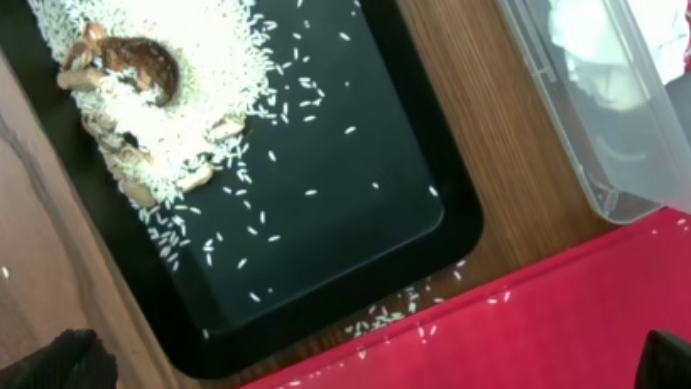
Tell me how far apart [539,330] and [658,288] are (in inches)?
3.64

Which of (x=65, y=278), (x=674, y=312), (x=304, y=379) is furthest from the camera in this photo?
(x=674, y=312)

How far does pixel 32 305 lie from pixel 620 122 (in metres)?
0.36

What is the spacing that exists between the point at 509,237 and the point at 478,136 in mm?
70

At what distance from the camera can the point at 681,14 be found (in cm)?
31.0

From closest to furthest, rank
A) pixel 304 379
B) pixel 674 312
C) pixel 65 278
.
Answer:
pixel 65 278
pixel 304 379
pixel 674 312

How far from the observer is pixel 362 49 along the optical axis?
1.063 feet

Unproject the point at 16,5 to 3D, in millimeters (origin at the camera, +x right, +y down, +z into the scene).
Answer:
(-172, -99, 289)

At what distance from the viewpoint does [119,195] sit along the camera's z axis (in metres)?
0.31

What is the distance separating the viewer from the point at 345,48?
323 millimetres

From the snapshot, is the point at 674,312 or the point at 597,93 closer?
the point at 597,93

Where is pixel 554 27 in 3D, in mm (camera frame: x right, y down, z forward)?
(128, -102, 323)

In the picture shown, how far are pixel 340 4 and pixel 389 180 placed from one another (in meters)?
0.11

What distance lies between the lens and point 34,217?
12.36 inches

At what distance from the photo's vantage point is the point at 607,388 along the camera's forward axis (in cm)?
38.0

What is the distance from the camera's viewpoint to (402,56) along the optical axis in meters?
0.31

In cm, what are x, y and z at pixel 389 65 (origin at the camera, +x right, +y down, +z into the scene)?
(2.7, -7.7, 32.4)

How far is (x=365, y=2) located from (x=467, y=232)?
148 mm

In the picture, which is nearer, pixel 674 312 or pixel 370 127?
pixel 370 127

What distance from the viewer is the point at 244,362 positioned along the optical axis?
0.31 meters

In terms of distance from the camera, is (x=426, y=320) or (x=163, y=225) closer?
(x=163, y=225)

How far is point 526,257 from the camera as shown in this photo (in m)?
0.36

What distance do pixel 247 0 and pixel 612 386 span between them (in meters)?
0.35
